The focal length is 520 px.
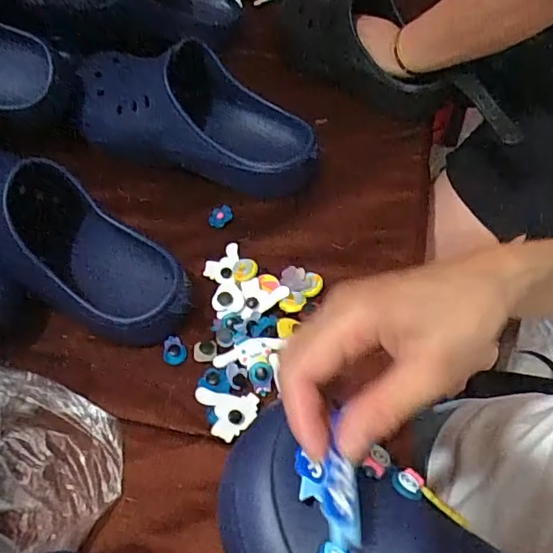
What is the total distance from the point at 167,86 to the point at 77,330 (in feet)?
0.830

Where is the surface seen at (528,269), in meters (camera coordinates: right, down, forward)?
(0.127, -0.004, 0.260)

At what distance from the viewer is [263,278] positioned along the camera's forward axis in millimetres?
461

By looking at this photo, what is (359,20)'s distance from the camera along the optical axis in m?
0.614

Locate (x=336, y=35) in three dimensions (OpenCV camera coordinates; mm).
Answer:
(72, -289, 622)

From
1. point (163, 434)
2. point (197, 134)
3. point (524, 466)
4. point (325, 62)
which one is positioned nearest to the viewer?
point (163, 434)

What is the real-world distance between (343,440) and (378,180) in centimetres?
37.1

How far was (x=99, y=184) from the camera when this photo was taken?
0.586 m

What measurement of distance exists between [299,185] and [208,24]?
1.170 feet

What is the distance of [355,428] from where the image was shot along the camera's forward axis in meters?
0.238

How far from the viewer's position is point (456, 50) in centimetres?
54.4

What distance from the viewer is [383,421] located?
0.237 m

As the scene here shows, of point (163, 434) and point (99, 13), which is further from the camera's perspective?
point (99, 13)

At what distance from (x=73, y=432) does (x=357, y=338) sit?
0.857ft

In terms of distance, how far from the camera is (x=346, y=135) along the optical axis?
61.1cm

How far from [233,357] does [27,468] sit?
0.565 ft

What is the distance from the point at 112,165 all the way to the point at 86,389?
0.267 meters

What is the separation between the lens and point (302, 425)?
0.235 m

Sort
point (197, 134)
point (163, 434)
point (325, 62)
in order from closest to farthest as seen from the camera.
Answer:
point (163, 434)
point (197, 134)
point (325, 62)

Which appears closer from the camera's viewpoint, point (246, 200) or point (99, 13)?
point (246, 200)

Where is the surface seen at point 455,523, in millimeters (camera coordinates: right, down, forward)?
(96, 132, 277)

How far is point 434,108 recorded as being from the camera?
0.603 metres

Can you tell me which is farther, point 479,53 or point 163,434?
point 479,53
